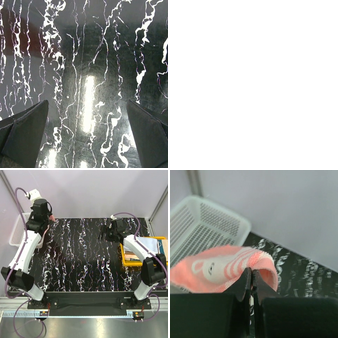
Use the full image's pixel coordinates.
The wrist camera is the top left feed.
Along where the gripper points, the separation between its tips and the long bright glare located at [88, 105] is nine centimetres.
